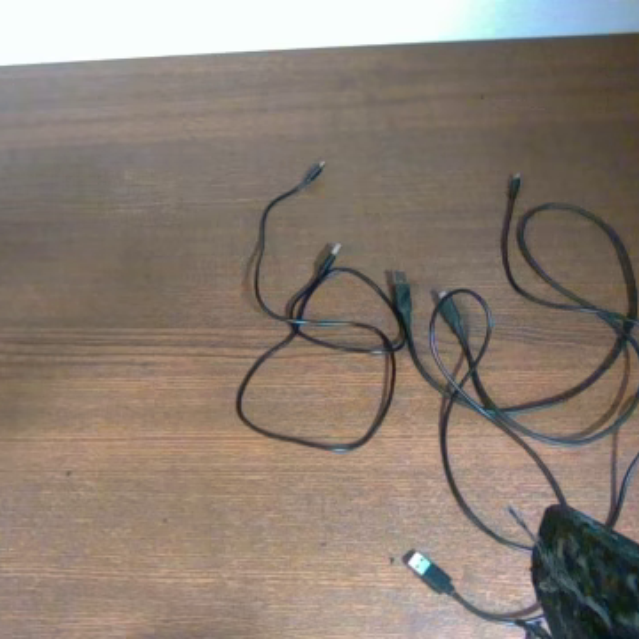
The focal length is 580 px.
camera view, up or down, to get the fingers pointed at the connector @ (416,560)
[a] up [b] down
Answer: b
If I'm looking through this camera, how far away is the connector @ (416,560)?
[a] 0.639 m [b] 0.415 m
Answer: b
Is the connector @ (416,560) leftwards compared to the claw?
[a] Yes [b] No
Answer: b
